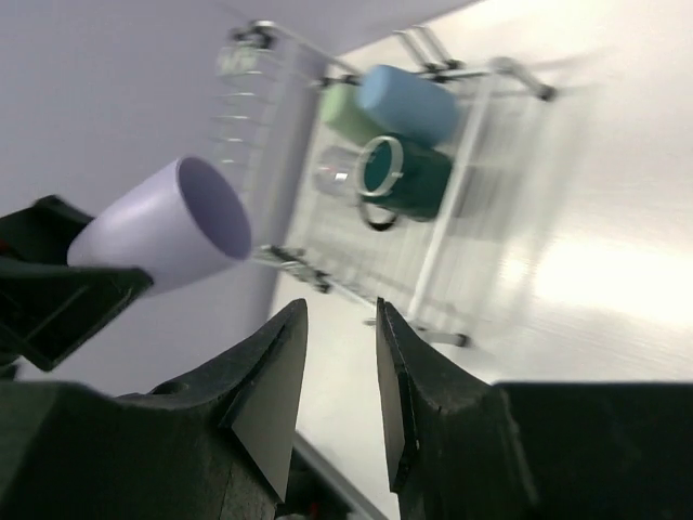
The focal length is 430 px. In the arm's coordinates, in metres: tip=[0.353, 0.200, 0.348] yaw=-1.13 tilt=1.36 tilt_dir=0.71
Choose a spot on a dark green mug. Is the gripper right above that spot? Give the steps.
Dark green mug: pixel (403, 176)
Spot straight below the gripper: (671, 370)
Gap right in the picture ≈ -0.157 m
Gap up in the picture ≈ 0.204 m
Picture right, in the arm's axes = (cos(yaw), sin(yaw)) = (cos(-1.13), sin(-1.13)) = (0.427, -0.904)
Picture up, in the arm's axes = (-sin(yaw), cos(yaw)) = (0.904, 0.427)
Move = gap right · picture right + gap up · picture up = -0.157 · (0.427, -0.904) + 0.204 · (0.904, 0.427) = (0.117, 0.229) m
Target = tip + move = (0.353, 0.200) + (0.117, 0.229) = (0.470, 0.429) m
Length of the move = √(0.117² + 0.229²) = 0.257 m
Lined up (within 0.02 m)? 0.257 ≥ 0.02, so no
